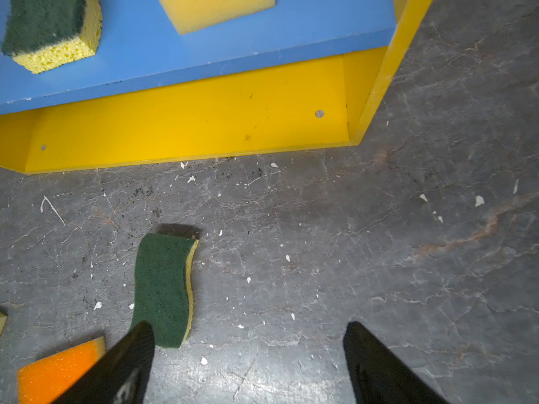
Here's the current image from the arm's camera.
From the point of view of a person staring straight into this camera, is the blue board seen at (x=146, y=56) toward their left or right?
A. left
B. right
B
If the image is split into two equal columns numbered 0 and 1 from the right, which holds the blue board seen at (x=146, y=56), column 0 or column 1?
A. column 1
B. column 0
A
Would sliding the yellow sponge seen at (x=193, y=14) a little leftward in the image bring it nearer to the wavy sponge seen at (x=53, y=30)?
A. no
B. yes
B
With a horizontal ruler's zero at the left edge of the photo, which has the smaller reading, the yellow sponge seen at (x=193, y=14) or the wavy sponge seen at (x=53, y=30)?
A. the yellow sponge
B. the wavy sponge
B
Does the yellow sponge seen at (x=193, y=14) fail to be nearer the camera than the dark-green sponge seen at (x=163, y=298)?
A. no
B. yes
A
A laser rangefinder at the camera fires one pulse that strikes both the dark-green sponge seen at (x=163, y=298) and the yellow sponge seen at (x=193, y=14). Does the reflection off the dark-green sponge seen at (x=163, y=298) come back later?
A. no
B. yes
B
